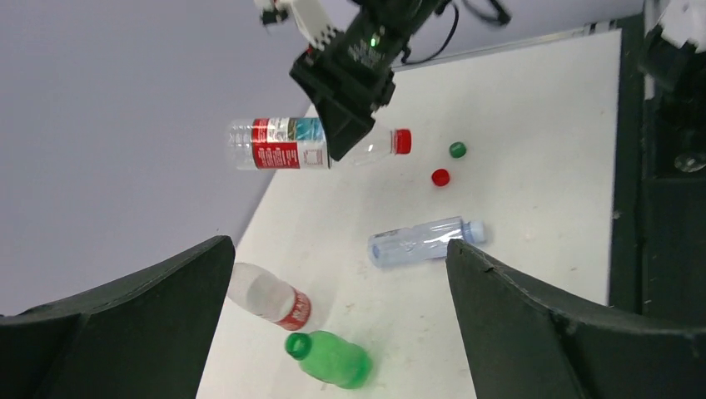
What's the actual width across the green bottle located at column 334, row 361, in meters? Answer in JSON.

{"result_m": 0.056}

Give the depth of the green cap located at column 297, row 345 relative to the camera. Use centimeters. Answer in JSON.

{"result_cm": 42.7}

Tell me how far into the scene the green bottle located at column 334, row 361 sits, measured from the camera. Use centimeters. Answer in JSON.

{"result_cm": 44.5}

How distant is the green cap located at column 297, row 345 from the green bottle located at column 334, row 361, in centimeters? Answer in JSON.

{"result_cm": 5.4}

